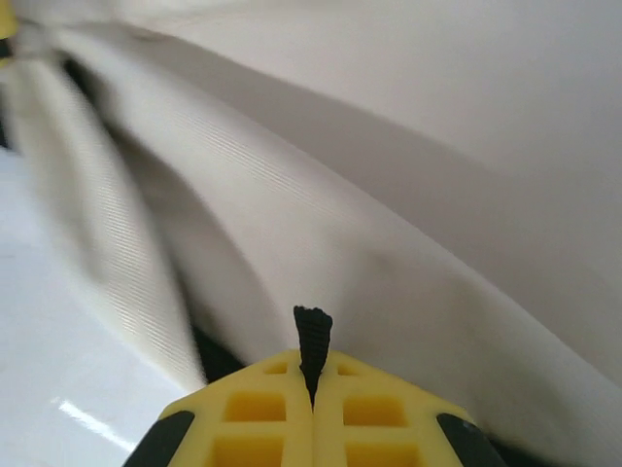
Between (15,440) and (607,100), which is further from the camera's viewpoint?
(15,440)

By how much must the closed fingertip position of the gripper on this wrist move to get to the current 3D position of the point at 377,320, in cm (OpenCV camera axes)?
(3.0, 0.6, 8.2)

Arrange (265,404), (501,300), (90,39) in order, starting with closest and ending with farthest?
(265,404), (501,300), (90,39)

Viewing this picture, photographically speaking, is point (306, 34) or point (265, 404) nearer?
point (265, 404)

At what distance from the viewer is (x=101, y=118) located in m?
0.216

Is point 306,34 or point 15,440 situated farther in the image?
point 15,440

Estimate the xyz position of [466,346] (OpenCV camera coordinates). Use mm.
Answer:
(69, 49, 165)

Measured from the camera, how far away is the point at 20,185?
0.229 metres

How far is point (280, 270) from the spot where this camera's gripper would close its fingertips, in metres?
0.104

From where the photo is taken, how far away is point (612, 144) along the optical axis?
6.27 inches

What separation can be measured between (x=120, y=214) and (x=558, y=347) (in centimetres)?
21.1

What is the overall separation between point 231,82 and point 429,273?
0.446 feet

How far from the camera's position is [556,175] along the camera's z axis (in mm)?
165

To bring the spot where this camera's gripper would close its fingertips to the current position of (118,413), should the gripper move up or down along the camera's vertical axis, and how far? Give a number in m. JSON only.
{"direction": "down", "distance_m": 0.075}

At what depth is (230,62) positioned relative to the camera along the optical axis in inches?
7.68

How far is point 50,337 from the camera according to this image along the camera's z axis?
0.234 metres

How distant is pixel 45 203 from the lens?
0.711ft

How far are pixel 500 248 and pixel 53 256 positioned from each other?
0.246 m

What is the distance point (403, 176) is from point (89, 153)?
6.49 inches

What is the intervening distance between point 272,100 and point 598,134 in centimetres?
14.7

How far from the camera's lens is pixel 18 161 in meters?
0.228

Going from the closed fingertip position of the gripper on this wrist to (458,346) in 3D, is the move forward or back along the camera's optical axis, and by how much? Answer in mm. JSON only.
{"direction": "forward", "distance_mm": 73}

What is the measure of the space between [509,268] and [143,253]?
17.6 cm

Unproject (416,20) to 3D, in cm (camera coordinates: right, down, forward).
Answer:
(4.9, -9.7, 17.3)

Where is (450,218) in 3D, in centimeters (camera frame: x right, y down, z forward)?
(6.5, -0.7, 17.4)

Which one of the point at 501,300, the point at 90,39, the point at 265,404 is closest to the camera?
the point at 265,404

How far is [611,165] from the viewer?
160 mm
